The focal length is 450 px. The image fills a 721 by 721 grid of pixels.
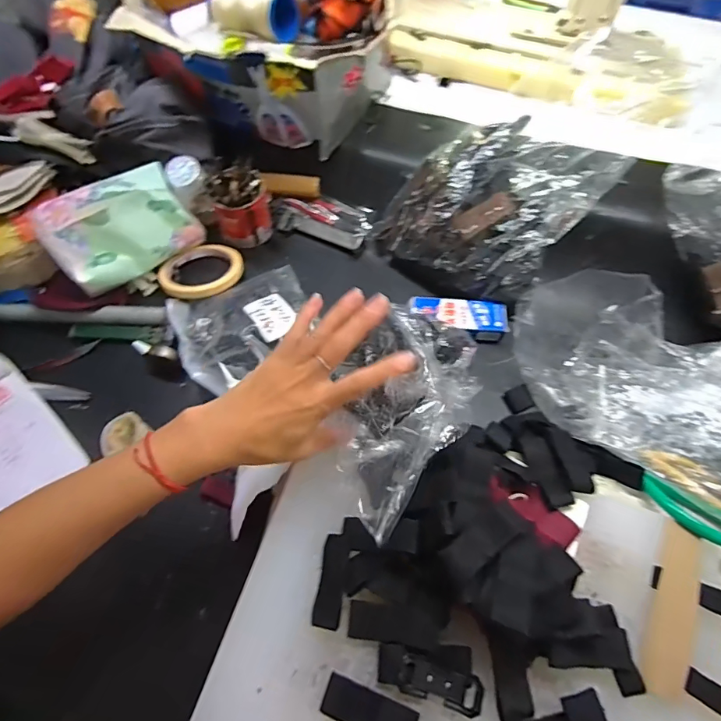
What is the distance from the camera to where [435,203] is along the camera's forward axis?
50.0cm

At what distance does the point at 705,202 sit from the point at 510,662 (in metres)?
0.517

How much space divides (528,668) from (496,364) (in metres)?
0.291

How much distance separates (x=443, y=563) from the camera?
1.024 feet

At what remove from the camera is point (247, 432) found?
1.039ft

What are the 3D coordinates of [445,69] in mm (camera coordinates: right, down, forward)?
(118, -405, 630)

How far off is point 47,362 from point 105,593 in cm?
25.7

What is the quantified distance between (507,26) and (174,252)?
0.567 metres

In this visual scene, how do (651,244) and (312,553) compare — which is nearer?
(312,553)

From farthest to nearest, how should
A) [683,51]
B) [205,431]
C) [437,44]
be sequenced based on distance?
1. [683,51]
2. [437,44]
3. [205,431]

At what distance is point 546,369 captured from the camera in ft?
1.612

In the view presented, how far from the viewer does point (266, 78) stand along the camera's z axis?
46.3cm

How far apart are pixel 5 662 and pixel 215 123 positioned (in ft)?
1.794

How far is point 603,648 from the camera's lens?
1.060 ft

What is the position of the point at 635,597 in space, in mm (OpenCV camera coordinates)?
(215, 185, 352)

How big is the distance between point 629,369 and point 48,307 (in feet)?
2.100

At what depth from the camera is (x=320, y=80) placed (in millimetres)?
472

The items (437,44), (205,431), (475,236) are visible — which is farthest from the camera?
(437,44)

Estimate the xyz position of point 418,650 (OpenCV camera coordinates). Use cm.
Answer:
(4.2, 21.2, 32.8)

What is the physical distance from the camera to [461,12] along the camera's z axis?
26.44 inches

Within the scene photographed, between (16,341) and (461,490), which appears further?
(16,341)

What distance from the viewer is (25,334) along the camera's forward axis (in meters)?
0.498

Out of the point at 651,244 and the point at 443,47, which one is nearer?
the point at 651,244
